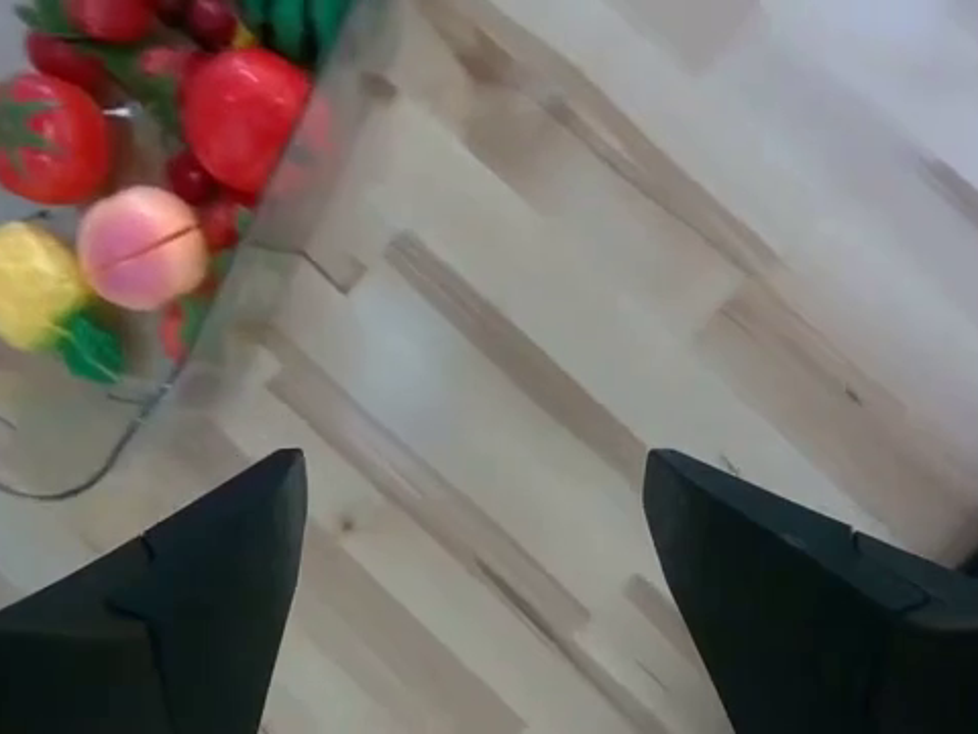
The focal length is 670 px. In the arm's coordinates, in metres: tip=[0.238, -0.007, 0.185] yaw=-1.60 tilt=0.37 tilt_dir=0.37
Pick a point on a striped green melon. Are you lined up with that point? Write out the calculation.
Striped green melon: at (292, 33)
Spot straight below the gripper: (518, 395)
Gap right in the image ≈ -0.087 m
Gap up in the image ≈ 0.146 m
Image right, in the arm's axes = (cos(yaw), sin(yaw)) = (cos(-1.60), sin(-1.60)) = (-0.029, -1.000)
Image up, in the arm's axes = (-sin(yaw), cos(yaw)) = (1.000, -0.029)
Move = gap right * image right + gap up * image up = -0.087 * (-0.029, -1.000) + 0.146 * (1.000, -0.029) = (0.149, 0.083) m
Target = tip + move = (0.238, -0.007) + (0.149, 0.083) = (0.387, 0.076) m
Distance to move = sqrt(0.149^2 + 0.083^2) = 0.171 m
Lined up (within 0.02 m)? 0.171 >= 0.02, so no
